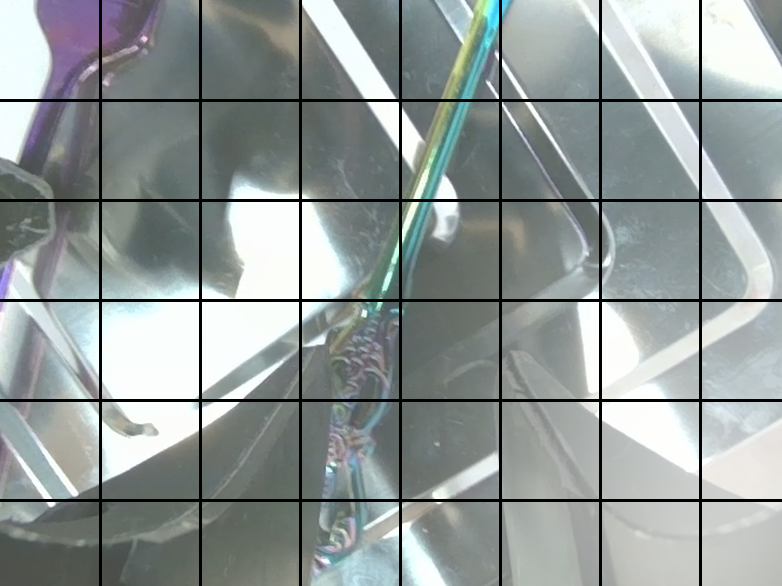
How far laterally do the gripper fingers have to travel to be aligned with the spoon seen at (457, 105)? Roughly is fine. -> 9 millimeters to the right
